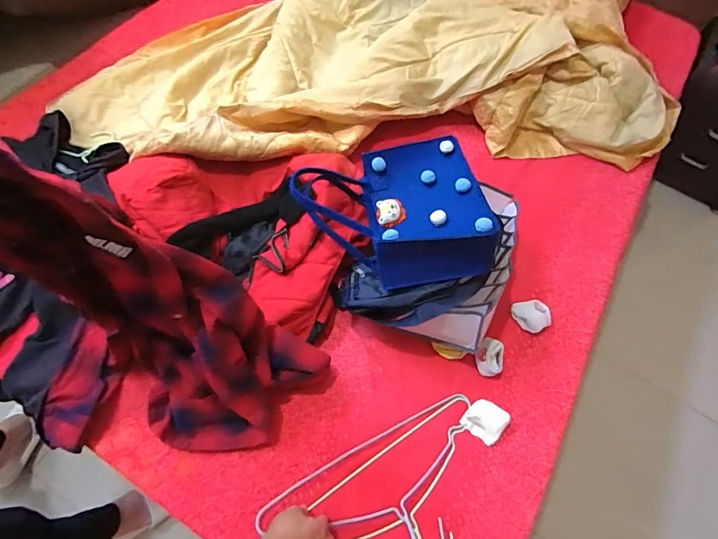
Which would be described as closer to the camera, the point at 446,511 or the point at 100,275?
the point at 100,275

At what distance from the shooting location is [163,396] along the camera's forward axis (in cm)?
76.0

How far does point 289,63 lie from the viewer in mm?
1100

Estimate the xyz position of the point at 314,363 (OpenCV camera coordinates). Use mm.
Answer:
(-81, 172, 743)

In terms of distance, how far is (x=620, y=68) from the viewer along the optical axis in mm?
1101

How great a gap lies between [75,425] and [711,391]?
177.9 cm

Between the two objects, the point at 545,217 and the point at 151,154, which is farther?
the point at 545,217

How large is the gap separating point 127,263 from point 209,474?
0.411 meters

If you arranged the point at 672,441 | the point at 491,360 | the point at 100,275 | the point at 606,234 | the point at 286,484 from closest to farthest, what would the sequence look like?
the point at 100,275 → the point at 286,484 → the point at 491,360 → the point at 606,234 → the point at 672,441

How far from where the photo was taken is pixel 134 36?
1193mm

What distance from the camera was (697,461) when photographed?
4.262ft

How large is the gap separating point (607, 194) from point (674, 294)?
77.1 cm

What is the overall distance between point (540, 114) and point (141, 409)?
47.21 inches

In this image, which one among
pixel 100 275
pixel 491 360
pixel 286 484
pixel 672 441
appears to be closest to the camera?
pixel 100 275

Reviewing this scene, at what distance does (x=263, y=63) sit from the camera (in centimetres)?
109.9

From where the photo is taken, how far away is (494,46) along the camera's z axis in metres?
1.082

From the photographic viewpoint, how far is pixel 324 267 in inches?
32.10

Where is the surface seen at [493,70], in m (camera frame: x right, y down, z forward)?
(0.353, -0.521, 1.063)

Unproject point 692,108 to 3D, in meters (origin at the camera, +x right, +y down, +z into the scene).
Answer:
(1.251, -0.605, 1.524)

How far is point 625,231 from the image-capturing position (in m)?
1.027

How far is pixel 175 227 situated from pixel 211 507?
0.525m

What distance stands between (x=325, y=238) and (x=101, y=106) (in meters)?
0.713

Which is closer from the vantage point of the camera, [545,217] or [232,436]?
[232,436]
